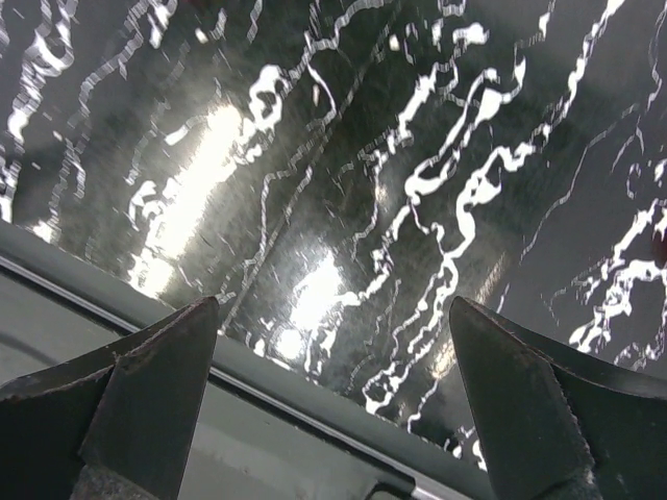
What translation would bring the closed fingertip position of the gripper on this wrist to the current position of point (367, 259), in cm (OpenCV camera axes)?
(2.5, -1.5, 16.6)

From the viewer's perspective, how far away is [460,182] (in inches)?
11.84

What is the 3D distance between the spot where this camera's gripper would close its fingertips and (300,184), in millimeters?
174

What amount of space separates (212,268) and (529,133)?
25.8 centimetres

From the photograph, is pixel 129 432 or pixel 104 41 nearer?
pixel 129 432

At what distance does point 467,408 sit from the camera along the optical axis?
1.108 ft

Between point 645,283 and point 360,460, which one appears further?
point 360,460

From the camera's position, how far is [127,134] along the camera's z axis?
0.994ft

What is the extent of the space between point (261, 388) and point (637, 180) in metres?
0.333

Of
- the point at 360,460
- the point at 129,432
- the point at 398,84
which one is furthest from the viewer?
the point at 360,460

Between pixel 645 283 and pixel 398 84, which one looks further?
pixel 645 283

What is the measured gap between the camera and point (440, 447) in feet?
1.135

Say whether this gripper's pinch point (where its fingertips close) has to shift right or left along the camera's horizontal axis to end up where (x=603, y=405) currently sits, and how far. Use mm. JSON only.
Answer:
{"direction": "right", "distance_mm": 45}

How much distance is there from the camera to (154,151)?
1.000 ft

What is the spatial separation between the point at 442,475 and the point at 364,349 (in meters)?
0.139

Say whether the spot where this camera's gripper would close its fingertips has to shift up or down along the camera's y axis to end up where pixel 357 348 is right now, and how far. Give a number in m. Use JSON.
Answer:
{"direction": "down", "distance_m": 0.057}

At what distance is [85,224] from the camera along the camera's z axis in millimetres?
318

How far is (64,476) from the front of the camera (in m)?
0.068

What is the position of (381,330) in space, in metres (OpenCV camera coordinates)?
(0.035, 0.061, 0.326)

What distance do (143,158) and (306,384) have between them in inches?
8.68

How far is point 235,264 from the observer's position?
0.320 m

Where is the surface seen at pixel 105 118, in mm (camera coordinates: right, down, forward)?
(-173, -102, 301)

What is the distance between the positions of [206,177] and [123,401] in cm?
24.5

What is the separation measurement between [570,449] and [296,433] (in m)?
0.306

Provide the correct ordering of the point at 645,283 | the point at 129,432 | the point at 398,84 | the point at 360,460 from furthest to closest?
the point at 360,460 > the point at 645,283 > the point at 398,84 > the point at 129,432

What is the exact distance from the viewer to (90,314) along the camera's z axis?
0.334m

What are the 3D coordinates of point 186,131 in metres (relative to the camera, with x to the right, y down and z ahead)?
(-0.112, -0.091, 0.301)
